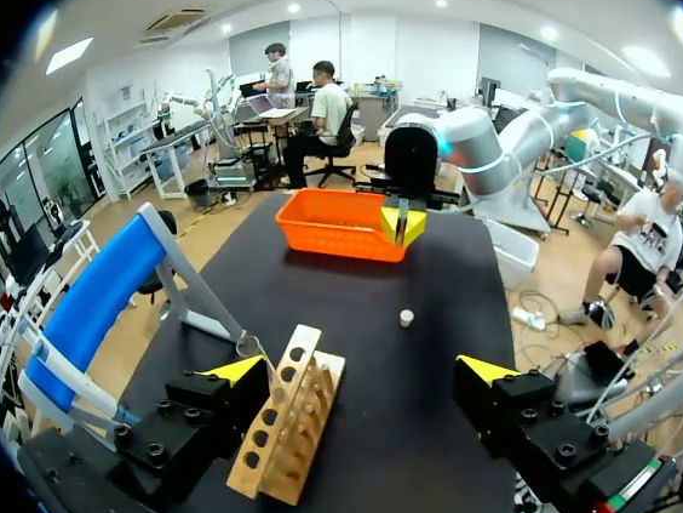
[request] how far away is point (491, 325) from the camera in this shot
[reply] Estimated at 0.41 m.
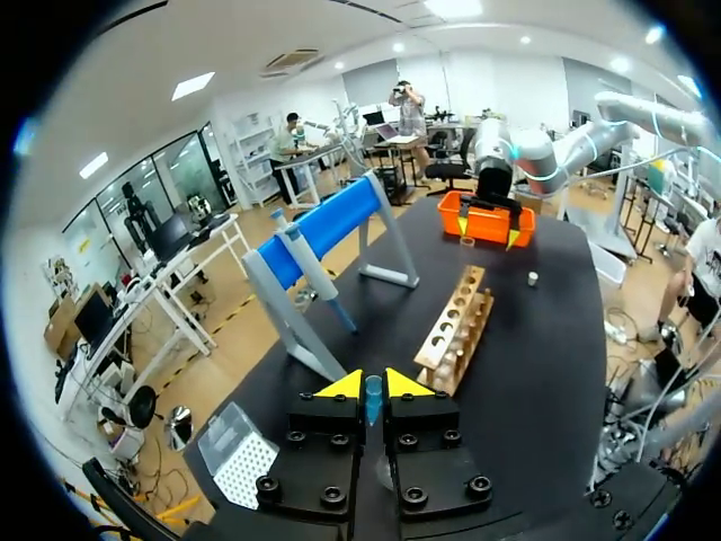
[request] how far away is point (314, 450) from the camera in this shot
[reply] Estimated at 0.07 m.
